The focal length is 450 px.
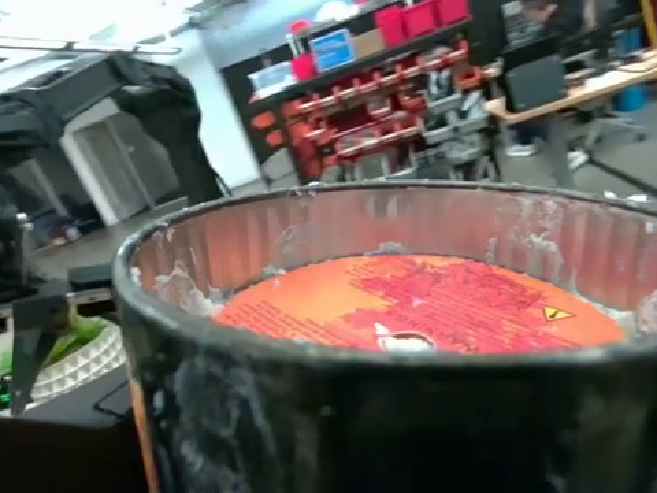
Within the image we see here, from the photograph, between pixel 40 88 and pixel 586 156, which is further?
pixel 586 156

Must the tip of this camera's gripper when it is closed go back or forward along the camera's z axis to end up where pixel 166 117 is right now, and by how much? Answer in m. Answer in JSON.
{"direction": "forward", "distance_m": 0.501}

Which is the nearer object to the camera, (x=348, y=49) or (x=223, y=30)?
(x=348, y=49)

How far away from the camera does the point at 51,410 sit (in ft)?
0.202

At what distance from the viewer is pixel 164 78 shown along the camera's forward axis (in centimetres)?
59.3

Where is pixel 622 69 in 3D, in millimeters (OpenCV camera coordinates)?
(1499, -906, 2195)

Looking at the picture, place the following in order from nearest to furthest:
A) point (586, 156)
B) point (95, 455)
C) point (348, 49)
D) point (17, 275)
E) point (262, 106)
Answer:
point (95, 455)
point (17, 275)
point (348, 49)
point (262, 106)
point (586, 156)

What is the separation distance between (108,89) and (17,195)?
19.8 cm

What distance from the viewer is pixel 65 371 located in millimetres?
609

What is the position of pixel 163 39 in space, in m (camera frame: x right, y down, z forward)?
(-1.558, -1.961, 4.224)

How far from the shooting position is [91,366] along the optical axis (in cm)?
62.5

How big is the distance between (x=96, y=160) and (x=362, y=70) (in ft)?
9.904

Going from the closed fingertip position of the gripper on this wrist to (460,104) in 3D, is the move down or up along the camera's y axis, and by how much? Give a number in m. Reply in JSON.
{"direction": "up", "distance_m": 0.718}

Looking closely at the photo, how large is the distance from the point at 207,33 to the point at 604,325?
4.668m

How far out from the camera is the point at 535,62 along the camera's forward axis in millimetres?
1984

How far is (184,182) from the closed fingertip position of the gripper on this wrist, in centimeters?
60.0

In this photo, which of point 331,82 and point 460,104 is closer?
point 460,104

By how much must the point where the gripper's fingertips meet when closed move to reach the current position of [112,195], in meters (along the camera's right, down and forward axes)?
(-2.106, -0.518, 4.242)

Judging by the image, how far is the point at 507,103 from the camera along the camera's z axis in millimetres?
2085

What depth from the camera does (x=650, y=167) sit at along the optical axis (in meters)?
2.673

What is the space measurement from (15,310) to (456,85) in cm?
227.4

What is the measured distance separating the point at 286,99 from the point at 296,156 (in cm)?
34.3

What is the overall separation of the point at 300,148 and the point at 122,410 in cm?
273.4

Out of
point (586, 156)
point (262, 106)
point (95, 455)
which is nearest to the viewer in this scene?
point (95, 455)

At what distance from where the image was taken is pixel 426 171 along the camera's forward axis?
7.824 ft

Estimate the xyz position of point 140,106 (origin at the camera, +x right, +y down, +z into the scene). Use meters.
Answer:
(-0.247, -0.184, 0.589)

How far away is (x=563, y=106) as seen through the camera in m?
2.005
